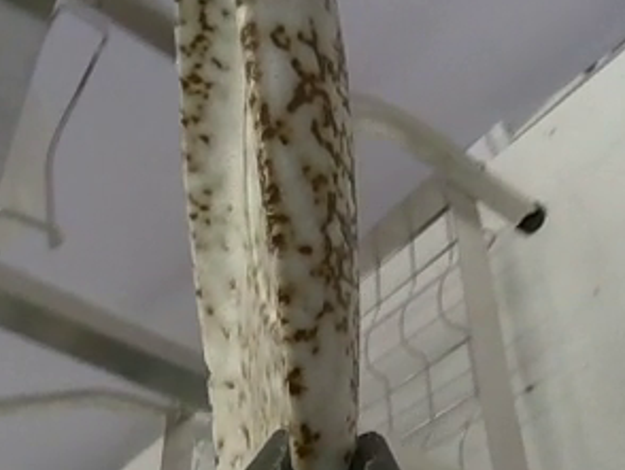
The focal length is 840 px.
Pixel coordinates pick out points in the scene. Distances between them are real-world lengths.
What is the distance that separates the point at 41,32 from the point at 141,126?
32.3 cm

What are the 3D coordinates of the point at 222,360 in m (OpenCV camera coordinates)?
(-0.024, 0.033, 0.218)

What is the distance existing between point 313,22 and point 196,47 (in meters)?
0.082

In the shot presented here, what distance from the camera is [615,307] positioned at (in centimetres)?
49.5

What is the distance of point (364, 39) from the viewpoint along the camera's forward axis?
0.654m

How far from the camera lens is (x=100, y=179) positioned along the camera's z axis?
74.1cm

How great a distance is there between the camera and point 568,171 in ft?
1.939

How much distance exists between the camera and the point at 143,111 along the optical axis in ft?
2.286

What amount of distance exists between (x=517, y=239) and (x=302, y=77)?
19.85 inches

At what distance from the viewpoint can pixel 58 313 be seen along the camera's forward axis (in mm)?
269

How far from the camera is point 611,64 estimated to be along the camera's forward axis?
608mm

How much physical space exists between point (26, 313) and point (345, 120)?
0.175 meters

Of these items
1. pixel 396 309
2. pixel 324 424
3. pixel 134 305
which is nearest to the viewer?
pixel 324 424

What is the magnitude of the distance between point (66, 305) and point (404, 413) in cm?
38.5

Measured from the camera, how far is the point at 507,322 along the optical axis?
566mm

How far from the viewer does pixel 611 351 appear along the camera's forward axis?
0.481 metres

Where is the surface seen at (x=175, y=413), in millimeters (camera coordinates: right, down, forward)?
(-129, 169, 779)

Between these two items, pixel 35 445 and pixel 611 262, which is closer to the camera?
pixel 611 262

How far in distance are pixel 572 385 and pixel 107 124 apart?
42.6cm

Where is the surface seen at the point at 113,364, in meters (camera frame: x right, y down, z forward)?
(-0.068, 0.045, 0.285)

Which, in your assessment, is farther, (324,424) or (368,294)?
(368,294)

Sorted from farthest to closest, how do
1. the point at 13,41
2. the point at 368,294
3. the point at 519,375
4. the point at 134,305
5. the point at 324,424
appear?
1. the point at 134,305
2. the point at 368,294
3. the point at 519,375
4. the point at 13,41
5. the point at 324,424

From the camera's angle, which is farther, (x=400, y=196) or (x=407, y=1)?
(x=400, y=196)
